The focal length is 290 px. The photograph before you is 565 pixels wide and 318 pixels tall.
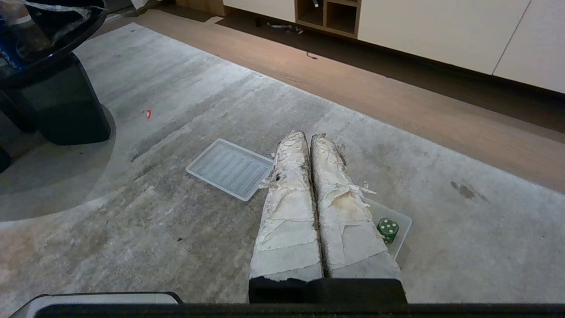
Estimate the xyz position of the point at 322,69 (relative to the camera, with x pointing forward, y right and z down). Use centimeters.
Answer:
(137.1, 19.4, -44.3)

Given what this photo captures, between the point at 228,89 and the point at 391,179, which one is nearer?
the point at 391,179

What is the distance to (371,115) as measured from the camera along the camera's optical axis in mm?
1109

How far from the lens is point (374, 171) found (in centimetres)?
91.3

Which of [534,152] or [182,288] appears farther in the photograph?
[534,152]

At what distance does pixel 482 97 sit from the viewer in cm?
114.7

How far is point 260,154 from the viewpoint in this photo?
99.8 centimetres

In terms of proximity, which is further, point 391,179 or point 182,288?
point 391,179

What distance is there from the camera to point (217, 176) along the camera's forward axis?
0.940 metres

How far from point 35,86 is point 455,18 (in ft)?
4.758

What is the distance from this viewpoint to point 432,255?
71.9 centimetres

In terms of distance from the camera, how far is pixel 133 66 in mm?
1526

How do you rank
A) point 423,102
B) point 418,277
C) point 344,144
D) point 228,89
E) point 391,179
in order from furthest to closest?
1. point 228,89
2. point 423,102
3. point 344,144
4. point 391,179
5. point 418,277

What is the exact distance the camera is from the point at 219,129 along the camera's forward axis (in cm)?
110.7

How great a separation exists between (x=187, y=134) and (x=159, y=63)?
0.669 m

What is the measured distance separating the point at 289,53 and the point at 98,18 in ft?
2.923

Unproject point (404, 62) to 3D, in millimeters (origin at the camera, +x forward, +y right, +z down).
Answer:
(1373, 595, -481)

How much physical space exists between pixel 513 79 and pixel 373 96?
0.500 metres

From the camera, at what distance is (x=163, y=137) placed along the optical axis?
3.596 feet

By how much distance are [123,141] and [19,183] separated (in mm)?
357

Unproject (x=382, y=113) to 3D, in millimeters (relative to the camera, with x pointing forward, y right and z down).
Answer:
(1113, 397, -187)

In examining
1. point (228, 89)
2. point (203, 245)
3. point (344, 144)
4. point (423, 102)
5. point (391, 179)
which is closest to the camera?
point (203, 245)

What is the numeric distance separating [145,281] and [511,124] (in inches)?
51.55
